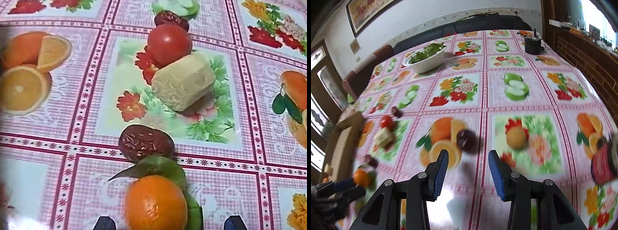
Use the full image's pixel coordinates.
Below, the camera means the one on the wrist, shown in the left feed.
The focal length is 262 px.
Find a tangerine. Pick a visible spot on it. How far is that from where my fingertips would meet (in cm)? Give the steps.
Where the fingertips would meet: at (169, 222), depth ≈ 13.1 cm
Tangerine: at (156, 209), depth ≈ 11.4 cm
Ahead = object depth - fingertip depth = 11.4 - 13.1 = -1.7 cm
Right of the fingertips ≈ -0.6 cm
Down from the fingertips ≈ -1.0 cm
Straight-line distance = √(ahead² + right² + down²) = √((-1.7)² + (-0.6)² + (-1.0)²) = 2.1 cm
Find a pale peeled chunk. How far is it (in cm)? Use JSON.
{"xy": [184, 82], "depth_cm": 16.0}
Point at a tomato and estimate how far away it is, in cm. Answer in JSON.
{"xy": [169, 44], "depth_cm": 17.5}
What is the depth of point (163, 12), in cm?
19.9
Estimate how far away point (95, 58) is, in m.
0.186
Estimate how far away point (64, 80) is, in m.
0.172
